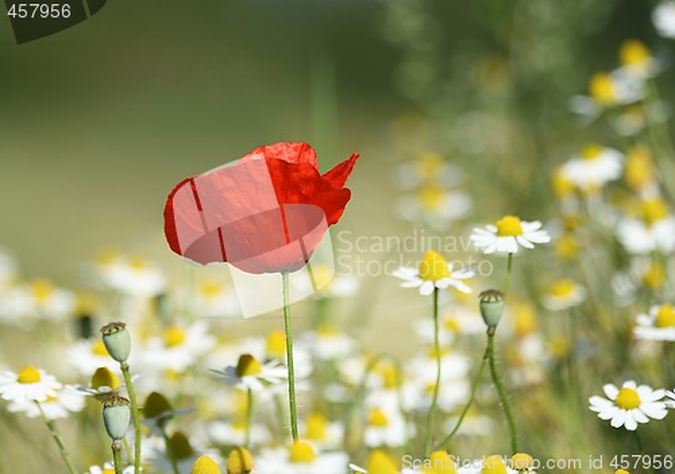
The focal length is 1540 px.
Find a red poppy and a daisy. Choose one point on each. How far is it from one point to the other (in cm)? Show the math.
Red poppy: pixel (258, 209), depth ≈ 46.5 cm
Daisy: pixel (629, 405), depth ≈ 51.5 cm
Difference across the image ≈ 13.8 cm
Depth difference = 51.5 − 46.5 = 5.0 cm
Total distance = √(difference across the image² + depth difference²) = √(13.8² + 5.0²) = 14.7 cm
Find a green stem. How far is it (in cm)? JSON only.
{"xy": [438, 377], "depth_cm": 50.3}
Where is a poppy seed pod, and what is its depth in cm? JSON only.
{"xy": [116, 416], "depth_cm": 46.3}
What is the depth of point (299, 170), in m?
0.46
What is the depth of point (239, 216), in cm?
46.6
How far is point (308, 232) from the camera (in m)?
0.47
